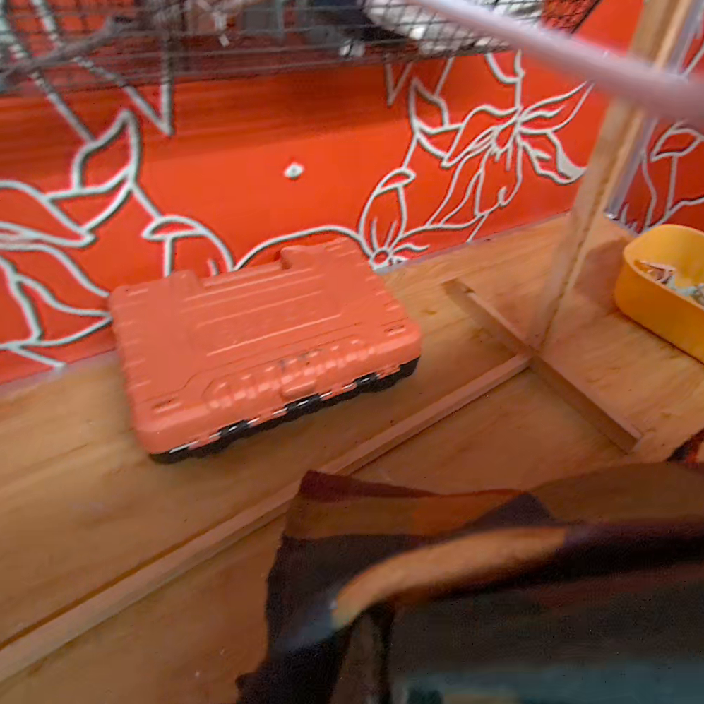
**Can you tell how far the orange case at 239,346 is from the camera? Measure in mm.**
Somewhere near 434 millimetres.

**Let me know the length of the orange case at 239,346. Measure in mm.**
Probably 259 millimetres.

